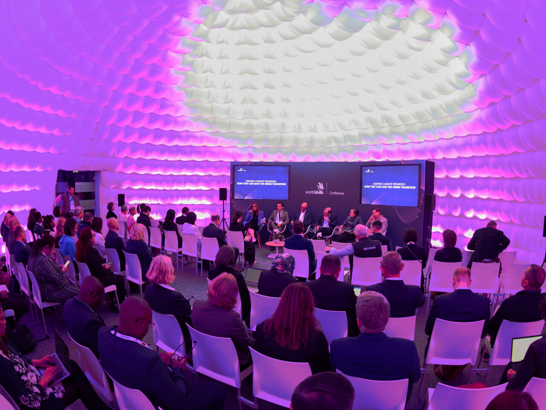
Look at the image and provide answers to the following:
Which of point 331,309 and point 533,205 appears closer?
point 331,309

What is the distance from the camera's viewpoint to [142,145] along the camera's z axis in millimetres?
11867

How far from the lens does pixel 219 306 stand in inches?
120

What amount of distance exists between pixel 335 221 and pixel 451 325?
770cm

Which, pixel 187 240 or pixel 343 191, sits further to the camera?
pixel 343 191

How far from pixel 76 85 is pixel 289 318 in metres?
7.56

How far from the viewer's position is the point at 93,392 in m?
2.88

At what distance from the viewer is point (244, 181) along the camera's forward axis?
12289 mm

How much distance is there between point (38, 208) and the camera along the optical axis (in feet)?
31.7

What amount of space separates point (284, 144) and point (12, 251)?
861 centimetres

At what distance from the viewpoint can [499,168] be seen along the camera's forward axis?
7.89 meters

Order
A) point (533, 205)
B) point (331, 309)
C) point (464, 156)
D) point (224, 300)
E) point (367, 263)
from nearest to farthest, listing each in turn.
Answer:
point (224, 300)
point (331, 309)
point (367, 263)
point (533, 205)
point (464, 156)

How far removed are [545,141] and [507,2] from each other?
8.23ft

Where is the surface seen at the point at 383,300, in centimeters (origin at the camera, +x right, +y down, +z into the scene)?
(74, 64, 247)

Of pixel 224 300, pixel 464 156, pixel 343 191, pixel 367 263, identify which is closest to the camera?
pixel 224 300

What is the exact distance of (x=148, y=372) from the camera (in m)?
2.22

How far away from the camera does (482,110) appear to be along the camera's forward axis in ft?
24.8

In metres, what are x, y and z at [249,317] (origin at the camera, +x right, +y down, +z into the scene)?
(-0.28, 1.38, 4.48)

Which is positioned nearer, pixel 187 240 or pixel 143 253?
pixel 143 253

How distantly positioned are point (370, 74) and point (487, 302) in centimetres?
712

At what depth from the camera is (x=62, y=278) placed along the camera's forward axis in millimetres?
4773

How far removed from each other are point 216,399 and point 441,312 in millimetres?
2214

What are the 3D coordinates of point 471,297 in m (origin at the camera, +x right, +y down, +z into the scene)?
(1.89, 0.88, 3.49)
